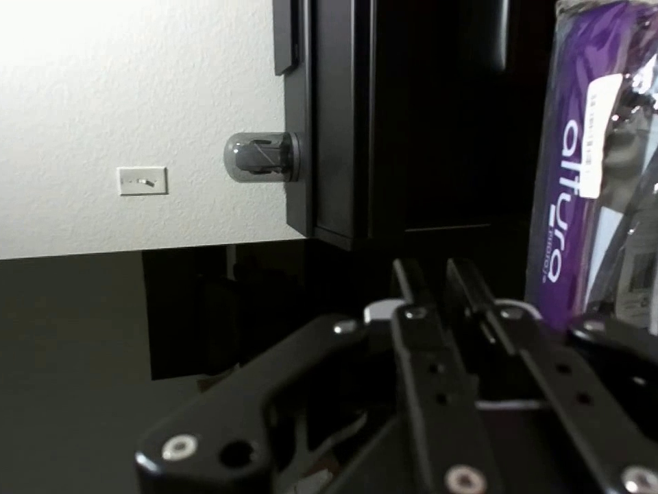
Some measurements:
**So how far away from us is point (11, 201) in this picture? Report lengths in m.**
1.218

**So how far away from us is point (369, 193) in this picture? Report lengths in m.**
1.069

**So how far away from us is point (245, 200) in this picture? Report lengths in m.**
1.377

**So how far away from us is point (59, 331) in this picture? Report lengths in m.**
1.490

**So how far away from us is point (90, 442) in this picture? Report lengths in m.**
1.581

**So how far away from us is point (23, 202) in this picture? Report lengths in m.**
1.225

